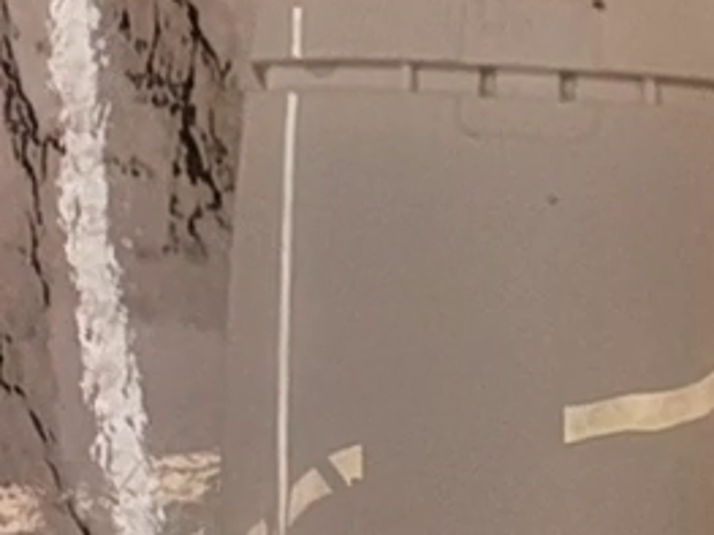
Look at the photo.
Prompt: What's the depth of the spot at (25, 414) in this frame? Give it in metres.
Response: 0.106 m

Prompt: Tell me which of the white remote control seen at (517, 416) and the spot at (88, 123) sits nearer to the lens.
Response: the white remote control seen at (517, 416)

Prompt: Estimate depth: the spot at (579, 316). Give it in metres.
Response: 0.088 m

